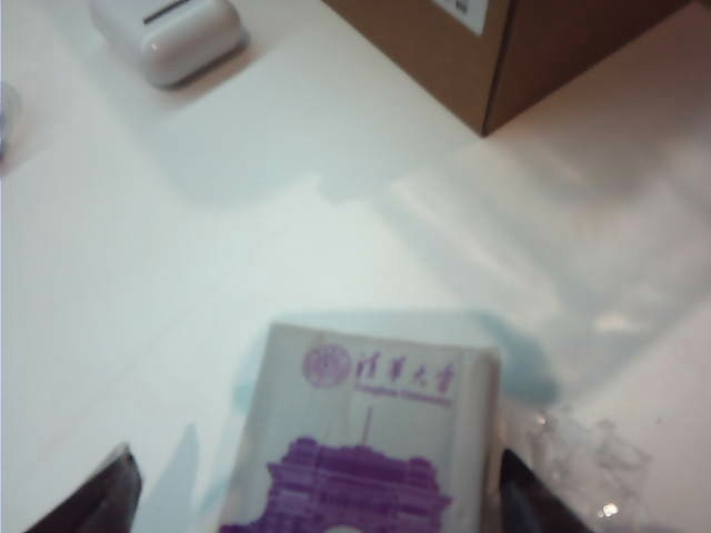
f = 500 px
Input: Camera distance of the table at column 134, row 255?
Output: around 6.4 in
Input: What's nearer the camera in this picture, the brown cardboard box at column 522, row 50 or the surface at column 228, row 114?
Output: the brown cardboard box at column 522, row 50
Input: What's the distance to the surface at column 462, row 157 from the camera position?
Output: around 6.8 in
